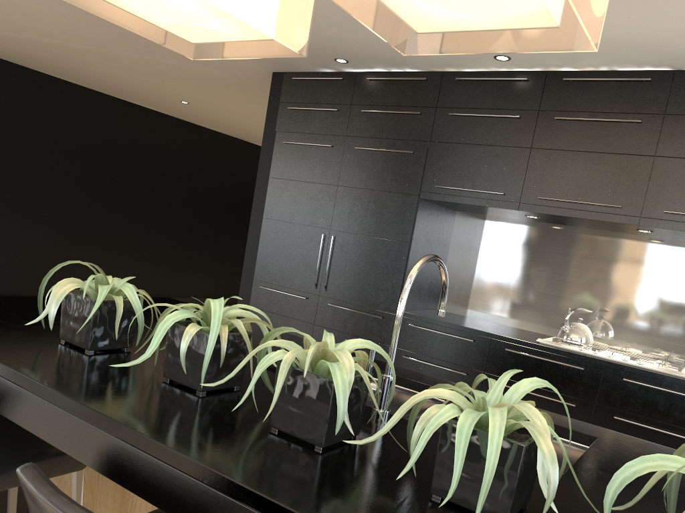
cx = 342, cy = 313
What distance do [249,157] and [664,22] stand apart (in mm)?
7696

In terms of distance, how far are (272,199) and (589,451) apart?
387 centimetres

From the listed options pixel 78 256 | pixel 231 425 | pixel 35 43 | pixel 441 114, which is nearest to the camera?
pixel 231 425

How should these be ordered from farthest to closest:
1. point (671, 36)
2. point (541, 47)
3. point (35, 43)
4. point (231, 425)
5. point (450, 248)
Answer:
point (35, 43), point (450, 248), point (671, 36), point (541, 47), point (231, 425)

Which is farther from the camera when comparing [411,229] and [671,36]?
[411,229]

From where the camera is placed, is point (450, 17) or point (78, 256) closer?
point (450, 17)

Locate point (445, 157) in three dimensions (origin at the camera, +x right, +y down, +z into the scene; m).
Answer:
(0.71, -1.07, 4.08)

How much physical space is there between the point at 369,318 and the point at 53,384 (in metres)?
3.25

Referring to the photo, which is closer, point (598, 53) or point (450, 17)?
point (450, 17)

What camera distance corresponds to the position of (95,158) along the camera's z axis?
7.51 metres

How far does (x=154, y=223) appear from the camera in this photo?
8457 mm

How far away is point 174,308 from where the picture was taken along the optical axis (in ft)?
4.72

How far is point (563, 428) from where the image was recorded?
1.69 metres

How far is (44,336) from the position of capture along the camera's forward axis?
66.1 inches

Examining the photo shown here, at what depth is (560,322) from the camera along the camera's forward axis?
14.2ft

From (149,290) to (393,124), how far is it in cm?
549

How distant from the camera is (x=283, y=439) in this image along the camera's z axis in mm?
1202

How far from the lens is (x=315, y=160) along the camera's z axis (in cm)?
468

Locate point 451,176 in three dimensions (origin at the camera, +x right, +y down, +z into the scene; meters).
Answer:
(0.75, -0.94, 4.06)

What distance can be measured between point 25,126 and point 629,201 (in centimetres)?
639

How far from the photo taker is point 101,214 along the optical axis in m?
7.74

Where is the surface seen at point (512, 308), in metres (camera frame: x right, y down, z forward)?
(1.31, -0.03, 4.53)

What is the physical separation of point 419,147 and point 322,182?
0.85 metres
